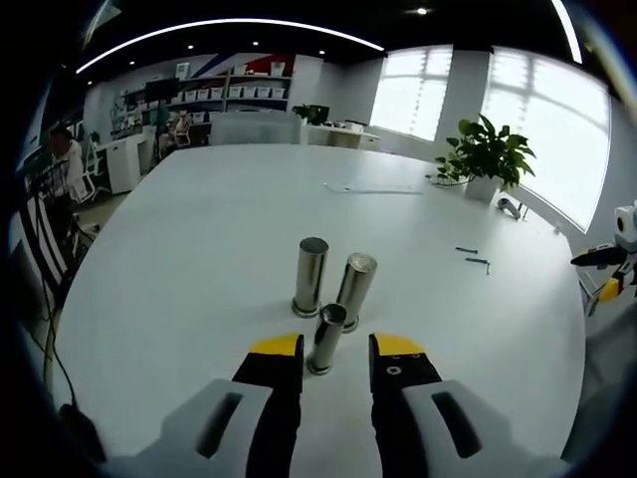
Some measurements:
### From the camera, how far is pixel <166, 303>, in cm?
Relative to the camera, pixel <166, 303> sits at a depth of 14 cm.

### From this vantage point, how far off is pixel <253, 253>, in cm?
The range from the camera to pixel <253, 253> is 22 cm.

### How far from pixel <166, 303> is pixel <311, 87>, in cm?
Taking depth into account, pixel <311, 87> and pixel <166, 303> are 542 cm apart.

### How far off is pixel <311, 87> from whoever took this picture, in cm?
The range from the camera to pixel <311, 87> is 401 cm.

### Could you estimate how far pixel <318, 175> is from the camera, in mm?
In camera coordinates, pixel <318, 175> has a depth of 494 mm.

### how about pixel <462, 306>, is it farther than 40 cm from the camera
no

